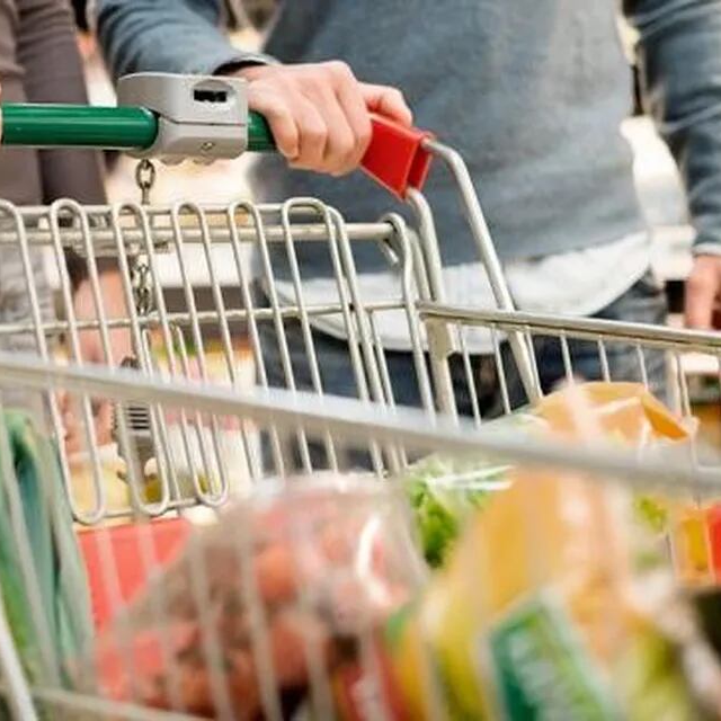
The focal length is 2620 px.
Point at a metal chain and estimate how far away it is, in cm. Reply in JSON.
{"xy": [140, 258], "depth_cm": 220.4}
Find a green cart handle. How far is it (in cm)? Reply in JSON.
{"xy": [21, 123], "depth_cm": 194.7}
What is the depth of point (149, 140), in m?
2.031
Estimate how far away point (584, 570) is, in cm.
147.3
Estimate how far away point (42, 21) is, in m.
2.575
